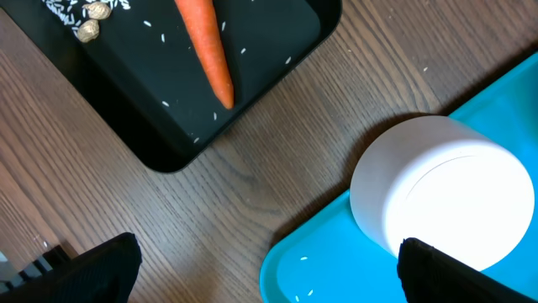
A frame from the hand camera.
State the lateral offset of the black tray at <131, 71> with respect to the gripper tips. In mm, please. 120 mm left.
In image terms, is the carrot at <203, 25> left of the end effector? Yep.
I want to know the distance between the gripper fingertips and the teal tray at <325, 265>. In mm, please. 173 mm.
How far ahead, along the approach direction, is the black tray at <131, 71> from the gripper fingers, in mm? 172 mm.
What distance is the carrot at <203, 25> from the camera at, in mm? 204 mm.
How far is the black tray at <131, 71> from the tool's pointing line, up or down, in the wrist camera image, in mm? 31 mm up.
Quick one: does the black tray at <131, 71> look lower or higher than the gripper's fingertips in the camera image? Higher.
